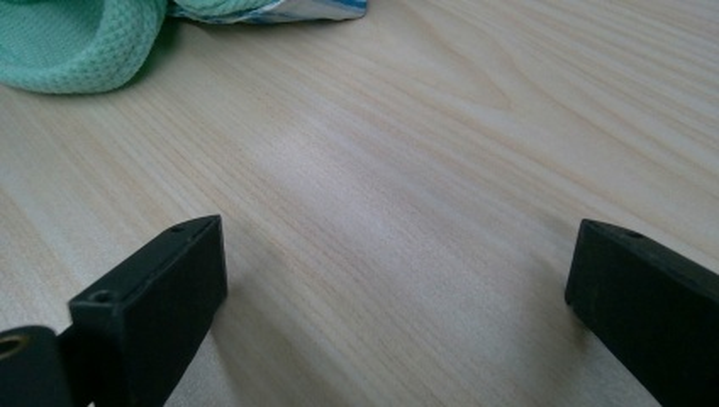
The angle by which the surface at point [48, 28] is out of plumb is 90 degrees.
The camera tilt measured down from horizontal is 63 degrees.
